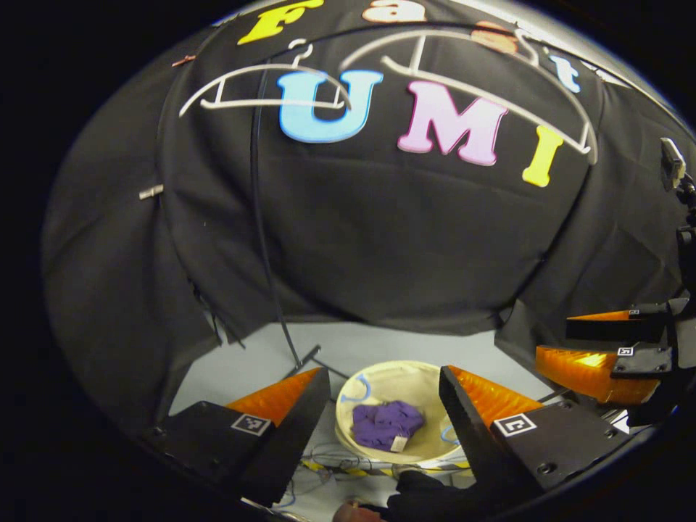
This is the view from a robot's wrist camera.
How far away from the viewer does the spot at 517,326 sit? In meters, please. I'd estimate 1.123 m.
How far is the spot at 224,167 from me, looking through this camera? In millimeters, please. 697 mm, roughly.
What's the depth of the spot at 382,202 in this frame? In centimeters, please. 80.1 cm from the camera.
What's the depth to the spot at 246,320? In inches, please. Estimated at 45.2 in.
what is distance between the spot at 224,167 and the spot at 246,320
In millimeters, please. The distance is about 874 mm.
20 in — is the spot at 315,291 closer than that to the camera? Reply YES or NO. NO.
